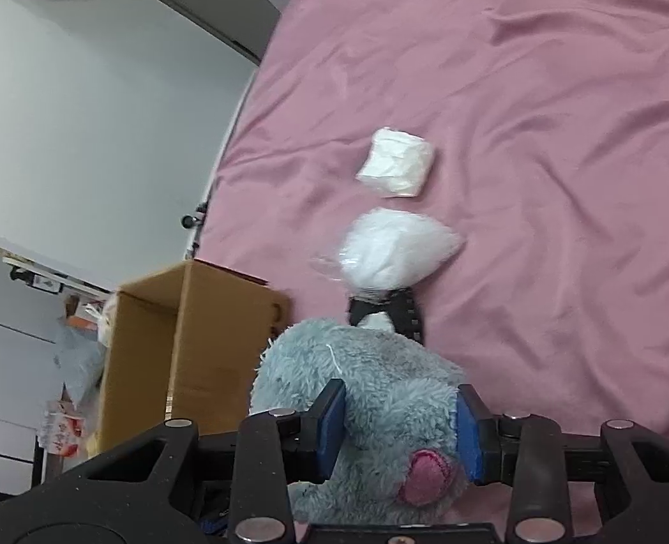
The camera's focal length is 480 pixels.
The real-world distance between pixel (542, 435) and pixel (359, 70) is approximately 39.7 centimeters.
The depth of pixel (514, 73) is 27.5 centimeters.
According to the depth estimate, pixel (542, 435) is 8.3 centimeters from the camera.
